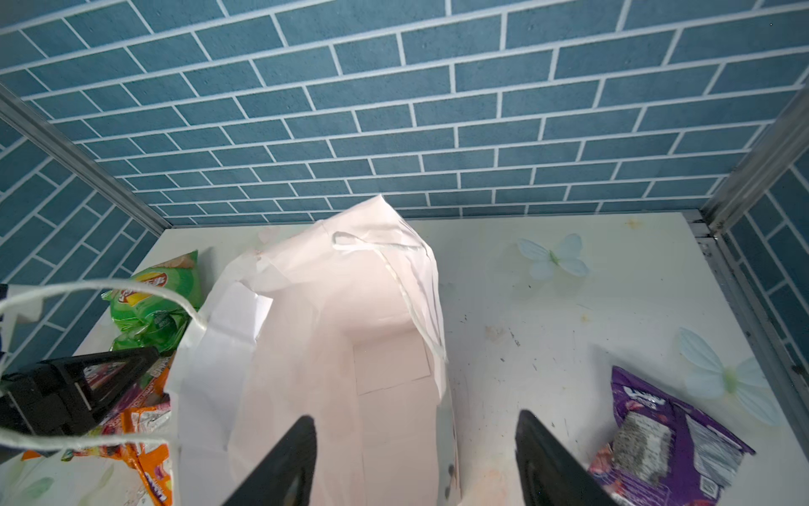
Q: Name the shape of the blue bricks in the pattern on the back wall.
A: Rectangular
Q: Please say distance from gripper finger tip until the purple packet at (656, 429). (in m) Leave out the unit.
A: 0.33
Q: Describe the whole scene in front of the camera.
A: An open white paper bag with rope-like handles stands on a pale surface decorated with butterflies or flowers. Snack-style packets in green, orange and purple lie on either side of it, and dark gripper fingers show at the bottom edge. Behind and beside the surface are walls with a blue brick pattern and white lines.
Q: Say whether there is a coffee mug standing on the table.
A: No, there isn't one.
